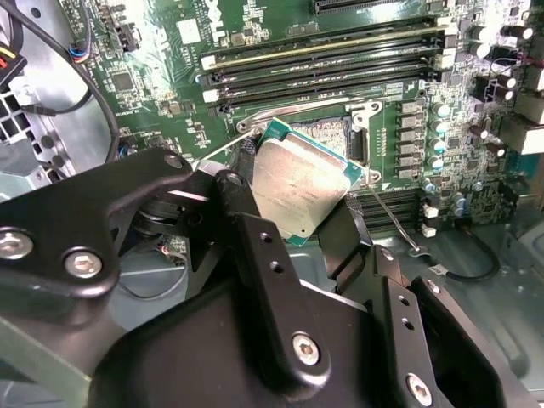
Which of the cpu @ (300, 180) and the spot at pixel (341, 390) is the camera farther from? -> the cpu @ (300, 180)
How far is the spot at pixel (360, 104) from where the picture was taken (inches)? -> about 9.2 inches
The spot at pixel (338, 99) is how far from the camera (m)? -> about 0.231 meters
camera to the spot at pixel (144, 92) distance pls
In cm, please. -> about 23.1 centimeters
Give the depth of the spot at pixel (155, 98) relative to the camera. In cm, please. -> about 23.3 centimeters
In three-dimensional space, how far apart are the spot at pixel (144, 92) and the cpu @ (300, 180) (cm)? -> about 14.7 centimeters
